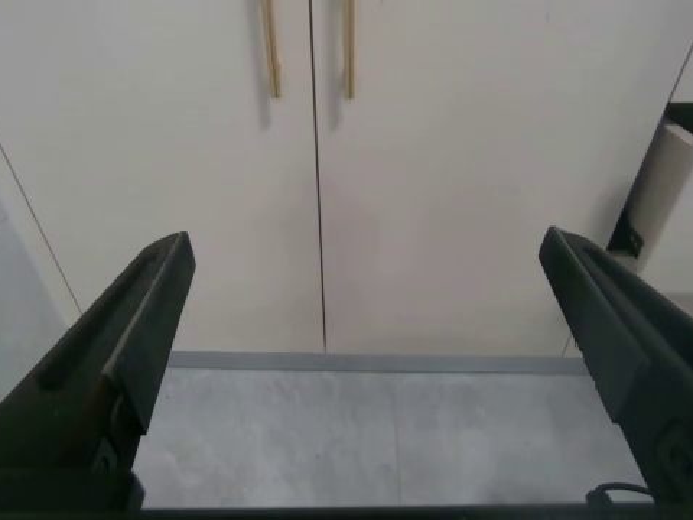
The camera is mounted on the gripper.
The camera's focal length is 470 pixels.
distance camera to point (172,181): 60.7 cm
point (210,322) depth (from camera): 76.1 cm
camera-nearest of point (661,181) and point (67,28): point (67,28)
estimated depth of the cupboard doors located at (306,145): 57.8 cm
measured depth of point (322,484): 73.8 cm
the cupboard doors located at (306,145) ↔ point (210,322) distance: 35.2 cm
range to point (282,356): 87.4 cm
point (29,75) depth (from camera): 52.6 cm
